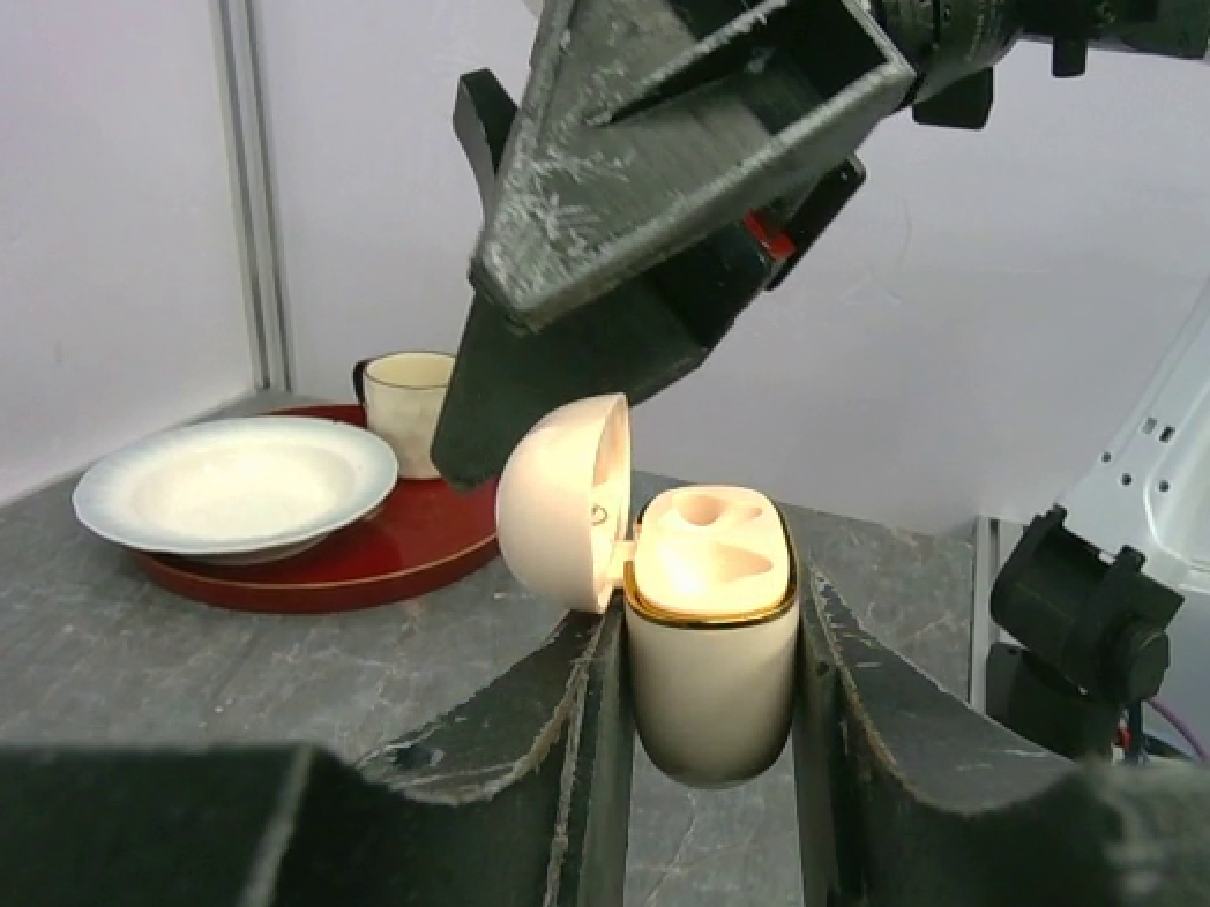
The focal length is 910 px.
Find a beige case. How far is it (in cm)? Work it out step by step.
Position in the image: (707, 575)
Edge pixels: (550, 413), (787, 732)
Span in pixels = √((787 - 550)² + (732 - 413)²) = 397 px
Actual span ≈ 5.5 cm
Distance from the camera = focal length × actual span / span in pixels = 910 × 5.5 / 397 = 12.6 cm
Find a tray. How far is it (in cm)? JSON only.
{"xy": [430, 534], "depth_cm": 68.1}
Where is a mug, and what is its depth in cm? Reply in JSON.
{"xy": [405, 384], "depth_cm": 75.8}
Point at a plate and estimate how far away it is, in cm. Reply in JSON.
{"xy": [241, 488], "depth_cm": 67.9}
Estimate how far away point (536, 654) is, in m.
0.106
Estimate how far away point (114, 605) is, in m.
0.572
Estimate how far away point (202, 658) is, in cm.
53.6
